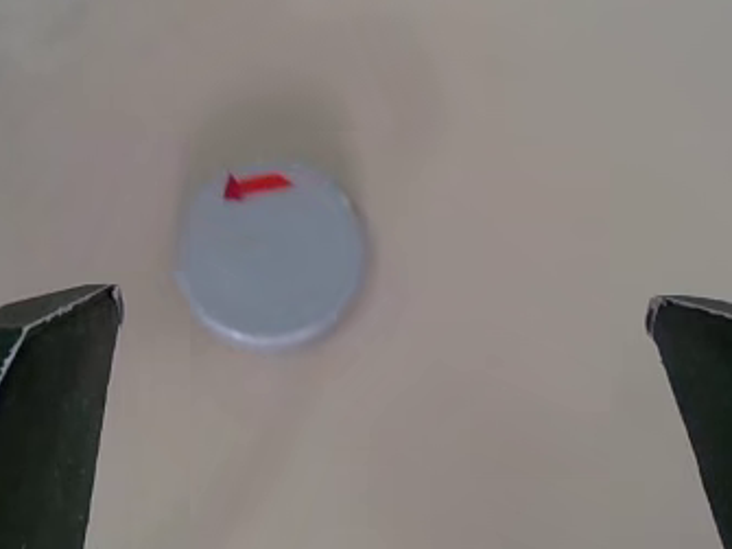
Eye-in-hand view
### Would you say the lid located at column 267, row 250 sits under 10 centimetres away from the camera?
no

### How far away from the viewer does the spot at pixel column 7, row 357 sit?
7.0 centimetres

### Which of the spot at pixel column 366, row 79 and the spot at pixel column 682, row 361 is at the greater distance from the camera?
the spot at pixel column 366, row 79

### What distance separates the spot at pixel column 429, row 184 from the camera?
24.8 centimetres

